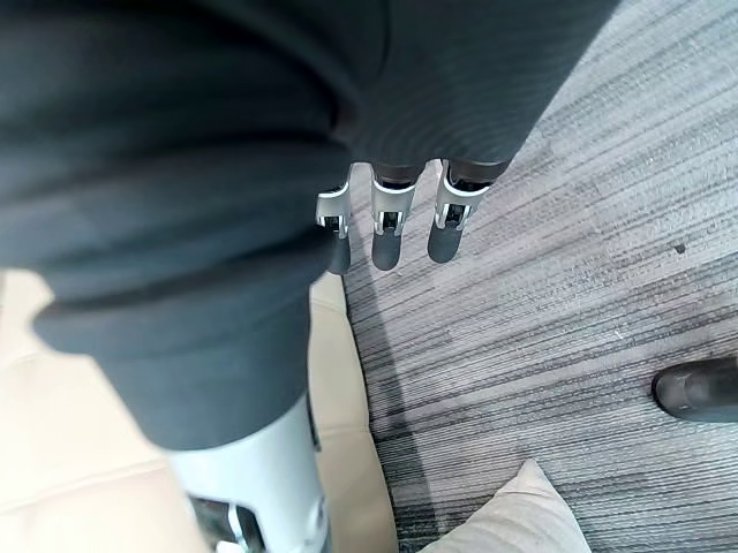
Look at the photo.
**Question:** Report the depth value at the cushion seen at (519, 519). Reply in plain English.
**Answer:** The image puts the cushion seen at (519, 519) at a depth of 373 millimetres.

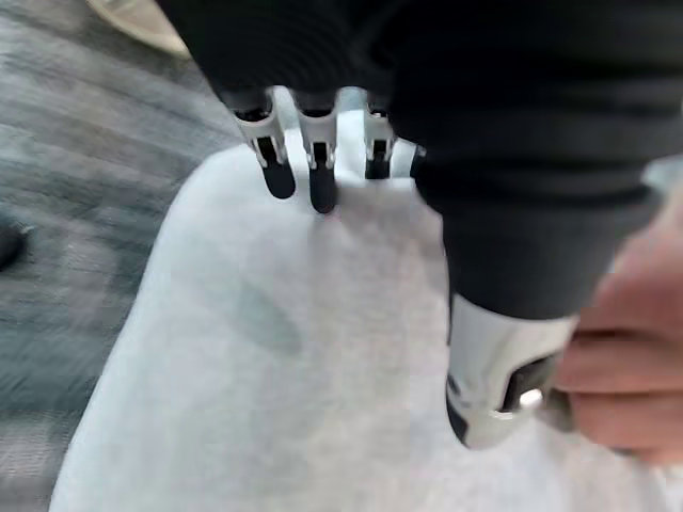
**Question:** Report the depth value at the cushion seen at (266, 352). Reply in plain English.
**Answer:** The image puts the cushion seen at (266, 352) at a depth of 147 millimetres.

